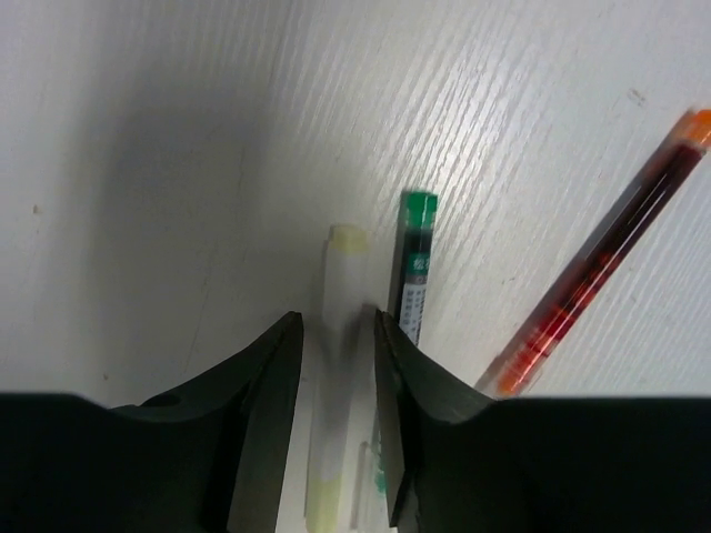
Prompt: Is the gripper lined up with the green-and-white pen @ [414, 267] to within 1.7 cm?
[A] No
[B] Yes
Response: [A]

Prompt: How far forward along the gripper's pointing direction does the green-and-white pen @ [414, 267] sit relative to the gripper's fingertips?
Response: 0.8 cm

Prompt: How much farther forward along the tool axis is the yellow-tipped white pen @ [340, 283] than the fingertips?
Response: 0.9 cm

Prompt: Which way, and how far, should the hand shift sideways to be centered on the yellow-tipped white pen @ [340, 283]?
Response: Right by 0.1 cm

